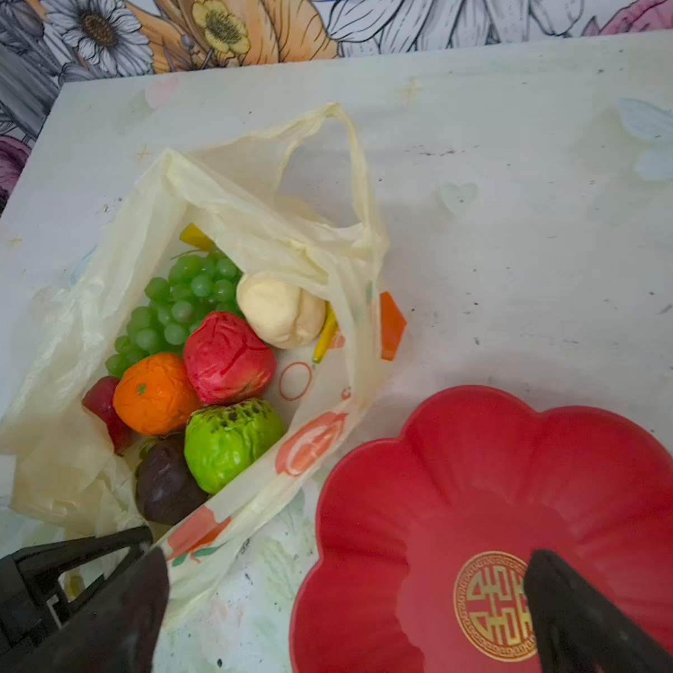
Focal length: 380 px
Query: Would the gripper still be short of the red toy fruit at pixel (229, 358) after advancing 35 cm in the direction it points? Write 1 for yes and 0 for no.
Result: 0
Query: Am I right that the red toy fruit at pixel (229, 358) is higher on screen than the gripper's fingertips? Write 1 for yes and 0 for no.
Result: 1
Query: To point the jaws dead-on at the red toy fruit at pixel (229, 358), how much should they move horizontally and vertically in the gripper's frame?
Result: Left 8.8 cm, down 4.5 cm
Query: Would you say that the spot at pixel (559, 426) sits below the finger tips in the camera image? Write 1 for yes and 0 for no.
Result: 0
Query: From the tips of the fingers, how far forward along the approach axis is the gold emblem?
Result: ~9.6 cm
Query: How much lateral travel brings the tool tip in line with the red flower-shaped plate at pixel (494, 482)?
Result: Right 10.8 cm
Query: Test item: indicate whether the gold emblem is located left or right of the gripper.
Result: Right
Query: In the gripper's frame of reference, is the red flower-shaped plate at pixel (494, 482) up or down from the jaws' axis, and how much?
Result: Down 11.0 cm
